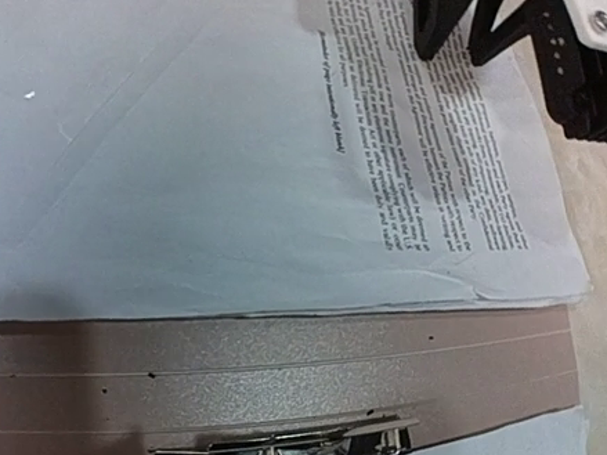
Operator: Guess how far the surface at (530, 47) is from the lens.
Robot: Looks like 27.6 cm.
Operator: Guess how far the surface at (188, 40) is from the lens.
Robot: Looks like 19.7 cm.
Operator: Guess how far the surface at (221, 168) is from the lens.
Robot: Looks like 18.0 cm.
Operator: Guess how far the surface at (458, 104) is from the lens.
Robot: Looks like 23.0 cm.
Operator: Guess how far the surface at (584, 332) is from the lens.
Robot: Looks like 21.5 cm.
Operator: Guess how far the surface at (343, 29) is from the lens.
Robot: Looks like 22.5 cm.
